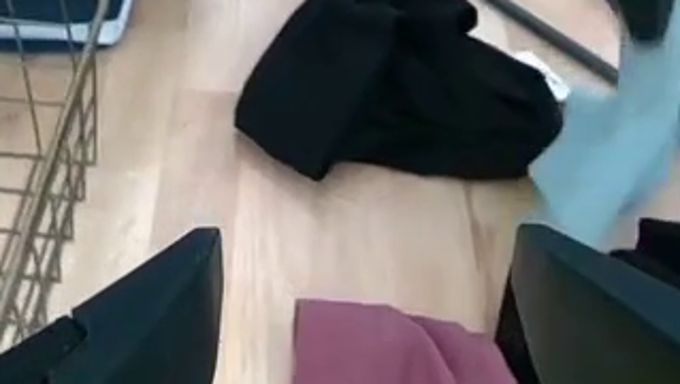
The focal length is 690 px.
(1) Depth to pixel 297,205, please. Give it in centimetres. Digits only.
Solution: 41.4
(2) Tell which is farther away: pixel 54,374 or pixel 99,246.
Solution: pixel 99,246
(3) Looking from the camera, how much further away is pixel 386,289 than pixel 182,265? Give it in centimetres. Digits only.
Solution: 30.4
(4) Would pixel 489,197 be more than 60 cm from the camera in this shot?
Solution: no
